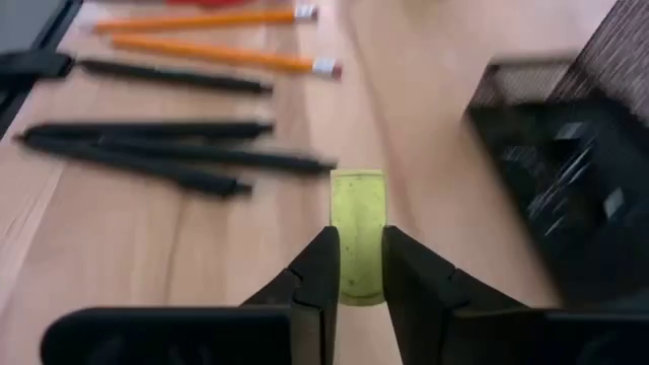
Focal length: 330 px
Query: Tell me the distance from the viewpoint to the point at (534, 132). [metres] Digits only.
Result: 0.182
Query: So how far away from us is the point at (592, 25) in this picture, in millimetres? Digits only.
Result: 273
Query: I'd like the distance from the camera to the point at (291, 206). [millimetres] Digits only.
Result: 169
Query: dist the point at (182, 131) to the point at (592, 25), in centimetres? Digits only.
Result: 33.6
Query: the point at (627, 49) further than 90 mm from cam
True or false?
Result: true
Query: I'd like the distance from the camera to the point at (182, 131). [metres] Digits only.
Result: 0.190
